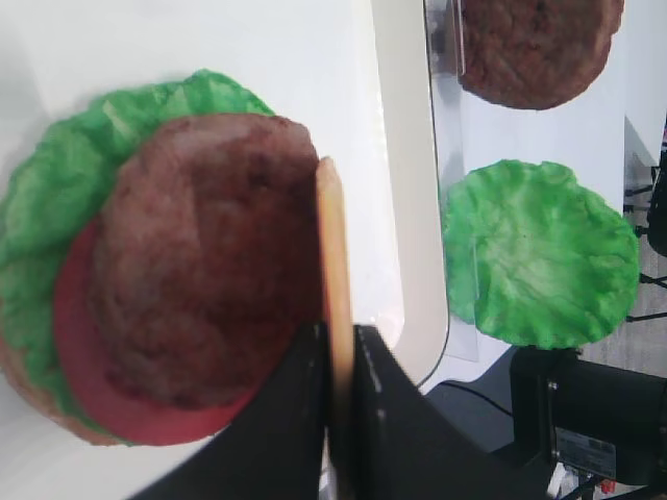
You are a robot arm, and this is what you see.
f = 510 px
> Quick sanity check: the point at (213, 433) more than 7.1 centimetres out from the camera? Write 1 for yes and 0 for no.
1
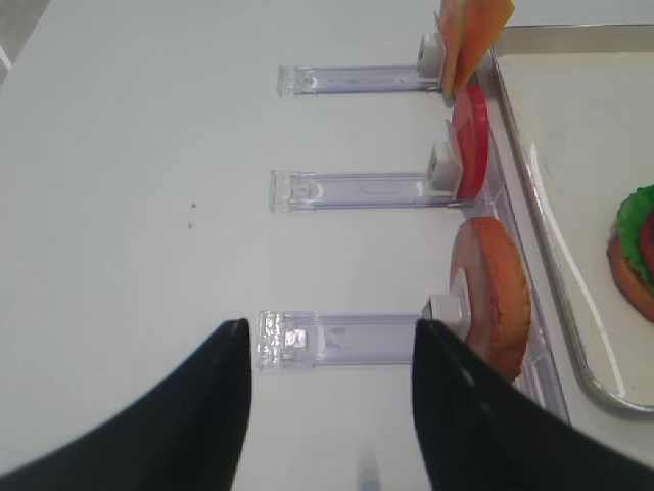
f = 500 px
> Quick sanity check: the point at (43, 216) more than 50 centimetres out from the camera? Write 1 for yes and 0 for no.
0
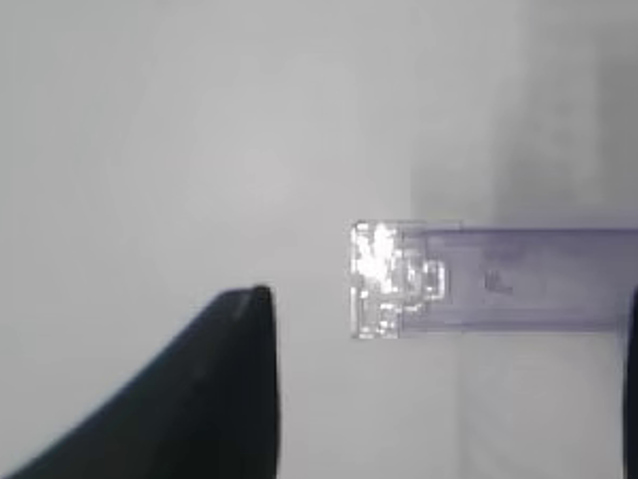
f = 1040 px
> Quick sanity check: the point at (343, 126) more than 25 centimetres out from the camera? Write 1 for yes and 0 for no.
1
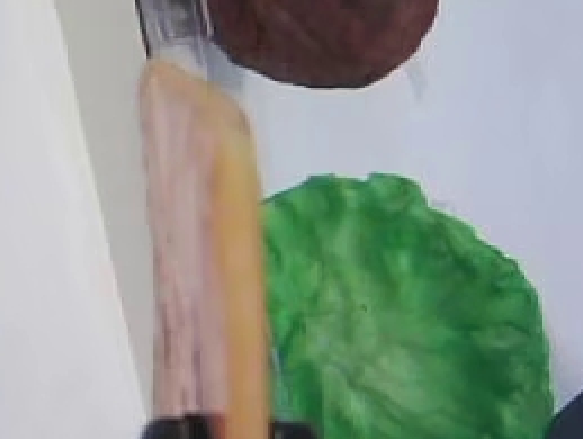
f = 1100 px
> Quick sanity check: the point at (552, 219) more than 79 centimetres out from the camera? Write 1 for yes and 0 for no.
0
